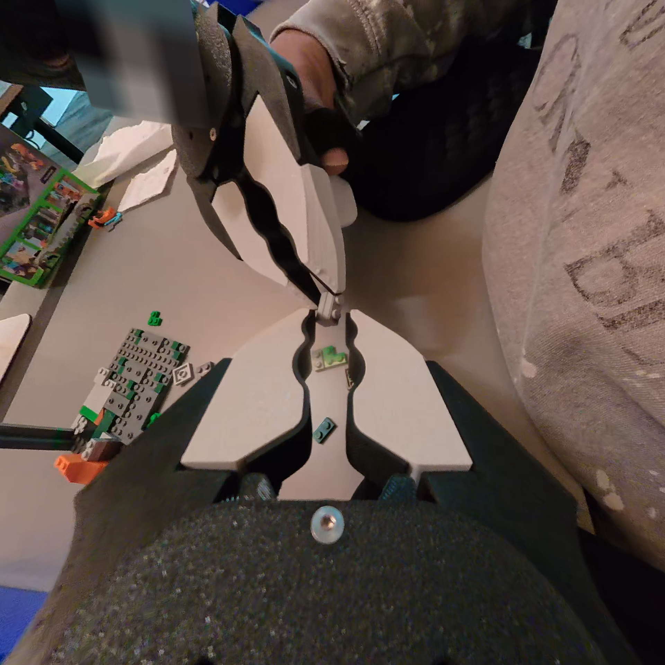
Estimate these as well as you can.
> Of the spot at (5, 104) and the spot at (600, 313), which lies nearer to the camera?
The spot at (600, 313).
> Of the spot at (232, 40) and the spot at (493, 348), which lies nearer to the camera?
The spot at (232, 40).
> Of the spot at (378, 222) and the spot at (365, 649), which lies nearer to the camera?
The spot at (365, 649).
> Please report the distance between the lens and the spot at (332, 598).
~41 millimetres.
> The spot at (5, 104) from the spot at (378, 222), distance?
~2159 millimetres.
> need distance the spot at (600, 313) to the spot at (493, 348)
~71 millimetres.
